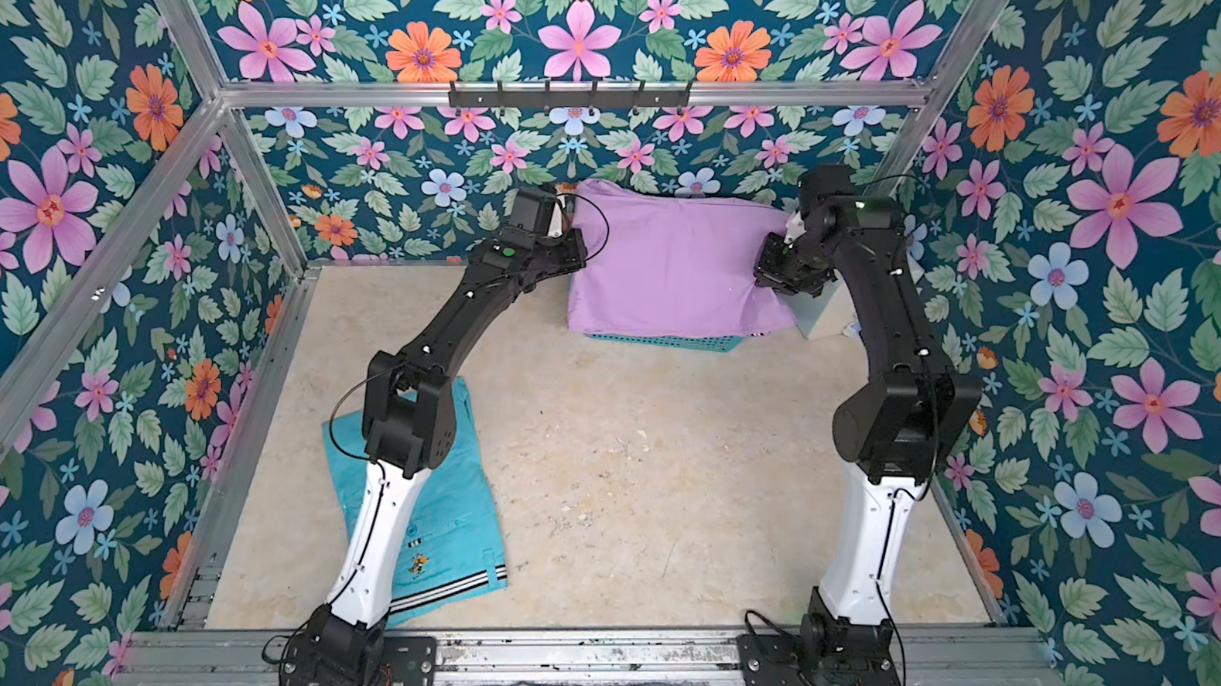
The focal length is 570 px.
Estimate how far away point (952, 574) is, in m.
0.83
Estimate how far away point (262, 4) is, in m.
0.85
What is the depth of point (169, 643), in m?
0.78
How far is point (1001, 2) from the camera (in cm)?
82.6
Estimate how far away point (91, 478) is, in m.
0.72
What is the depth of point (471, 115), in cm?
100.5
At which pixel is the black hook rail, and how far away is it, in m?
(501, 98), 0.943 m
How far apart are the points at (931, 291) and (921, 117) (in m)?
0.30
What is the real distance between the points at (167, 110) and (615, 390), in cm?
85.6
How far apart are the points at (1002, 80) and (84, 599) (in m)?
1.44
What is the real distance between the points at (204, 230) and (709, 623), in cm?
100.1
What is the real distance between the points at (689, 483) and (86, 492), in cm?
84.4
